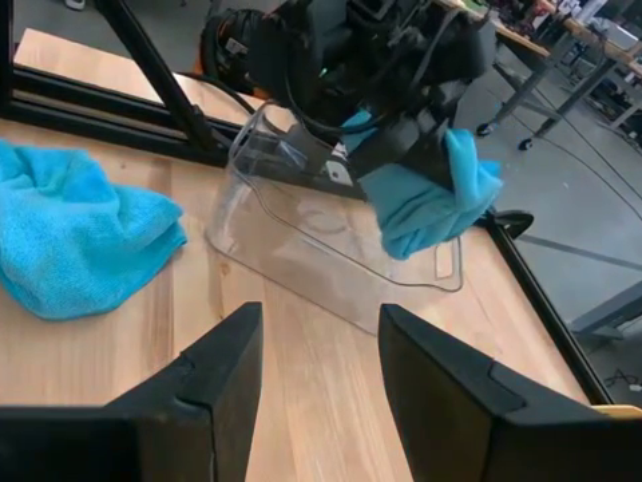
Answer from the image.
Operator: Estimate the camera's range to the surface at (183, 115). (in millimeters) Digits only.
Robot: 453
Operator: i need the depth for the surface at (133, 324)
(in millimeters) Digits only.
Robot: 339
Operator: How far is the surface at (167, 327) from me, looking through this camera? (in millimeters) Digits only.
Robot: 353
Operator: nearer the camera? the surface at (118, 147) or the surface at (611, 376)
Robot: surface at (118, 147)
